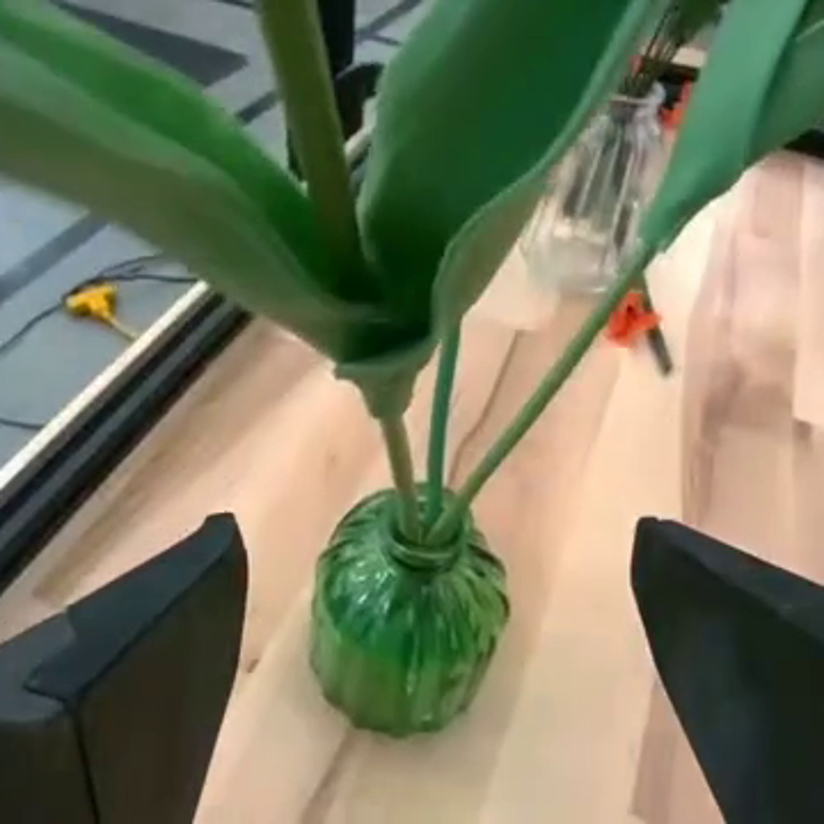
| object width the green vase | 2 inches |
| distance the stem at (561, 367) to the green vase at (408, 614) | 3 inches |
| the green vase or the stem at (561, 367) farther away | the green vase |
